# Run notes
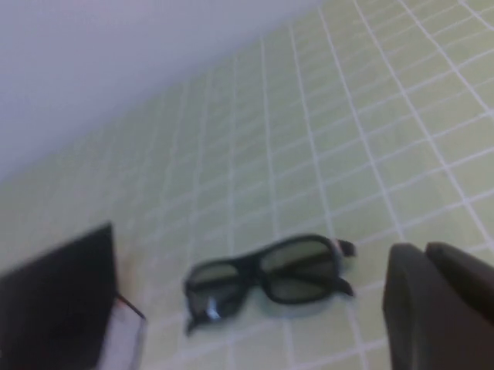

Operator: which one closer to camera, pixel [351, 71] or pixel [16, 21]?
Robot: Pixel [351, 71].
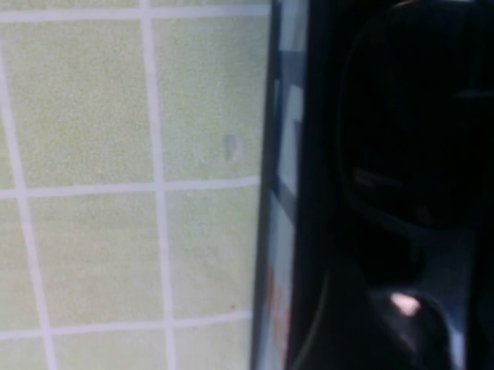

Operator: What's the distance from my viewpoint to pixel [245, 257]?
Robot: 0.165 metres.
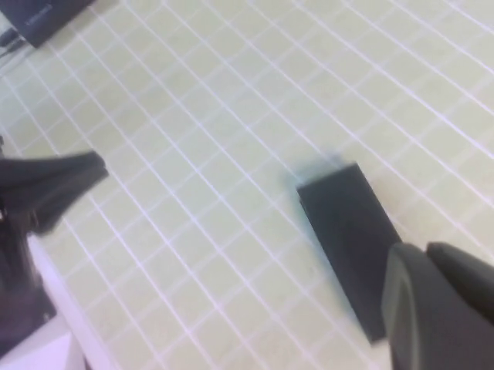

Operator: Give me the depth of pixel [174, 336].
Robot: 0.504 metres.
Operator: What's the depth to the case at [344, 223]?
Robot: 0.463 metres.
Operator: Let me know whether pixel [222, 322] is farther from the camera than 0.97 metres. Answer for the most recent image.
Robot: No.
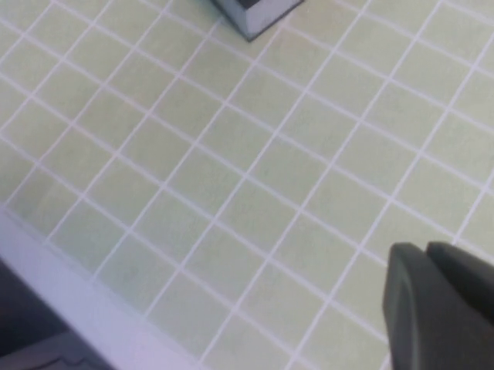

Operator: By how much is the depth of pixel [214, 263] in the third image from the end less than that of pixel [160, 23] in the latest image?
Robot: 0.248 metres.
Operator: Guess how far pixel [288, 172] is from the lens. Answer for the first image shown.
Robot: 0.480 metres.
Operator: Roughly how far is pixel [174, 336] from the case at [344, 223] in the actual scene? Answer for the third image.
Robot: 0.217 metres.
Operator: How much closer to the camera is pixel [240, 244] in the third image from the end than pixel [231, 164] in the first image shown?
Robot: 0.385 metres.
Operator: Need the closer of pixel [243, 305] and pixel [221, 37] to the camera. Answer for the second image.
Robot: Pixel [221, 37].
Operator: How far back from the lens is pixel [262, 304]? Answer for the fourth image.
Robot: 0.331 metres.
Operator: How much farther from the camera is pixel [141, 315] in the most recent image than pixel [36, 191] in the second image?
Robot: 0.190 metres.
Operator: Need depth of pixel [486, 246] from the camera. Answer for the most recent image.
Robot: 0.322 metres.
